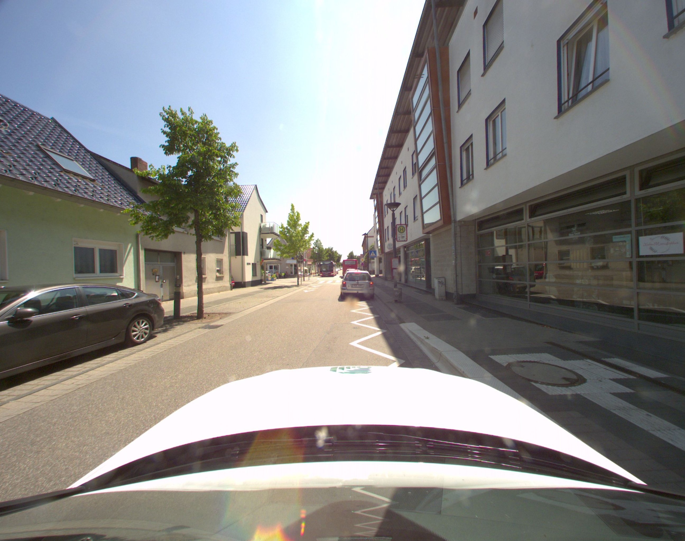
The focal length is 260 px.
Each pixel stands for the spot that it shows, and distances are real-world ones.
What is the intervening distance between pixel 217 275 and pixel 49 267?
11.0 metres

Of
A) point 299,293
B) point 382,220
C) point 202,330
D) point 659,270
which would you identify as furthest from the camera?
point 382,220

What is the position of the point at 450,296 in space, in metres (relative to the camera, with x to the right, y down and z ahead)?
(4.35, 1.14, 10.81)

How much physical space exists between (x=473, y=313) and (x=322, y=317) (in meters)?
4.67

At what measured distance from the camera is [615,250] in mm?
5080

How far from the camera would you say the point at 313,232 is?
2651 centimetres

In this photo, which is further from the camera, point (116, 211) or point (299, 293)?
point (299, 293)

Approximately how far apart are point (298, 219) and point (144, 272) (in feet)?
52.5

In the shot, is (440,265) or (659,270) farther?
(440,265)

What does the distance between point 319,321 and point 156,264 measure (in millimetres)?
11240

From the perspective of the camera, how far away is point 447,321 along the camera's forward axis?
692cm

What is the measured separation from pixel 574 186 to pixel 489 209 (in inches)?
93.5

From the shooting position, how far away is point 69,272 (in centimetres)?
882

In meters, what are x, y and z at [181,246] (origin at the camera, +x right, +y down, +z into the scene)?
(-9.79, -1.31, 15.18)

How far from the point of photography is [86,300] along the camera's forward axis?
551 centimetres

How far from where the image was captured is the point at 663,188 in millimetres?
4253

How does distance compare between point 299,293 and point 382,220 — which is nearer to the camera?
point 299,293

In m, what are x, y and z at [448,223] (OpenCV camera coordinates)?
(3.96, -1.78, 10.09)

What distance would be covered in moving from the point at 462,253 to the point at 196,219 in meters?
10.7

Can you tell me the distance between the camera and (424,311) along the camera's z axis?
8532 mm

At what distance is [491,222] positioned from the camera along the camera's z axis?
388 inches

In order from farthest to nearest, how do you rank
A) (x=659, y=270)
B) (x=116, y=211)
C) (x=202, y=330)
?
(x=116, y=211)
(x=202, y=330)
(x=659, y=270)

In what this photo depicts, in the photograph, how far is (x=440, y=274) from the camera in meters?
11.8
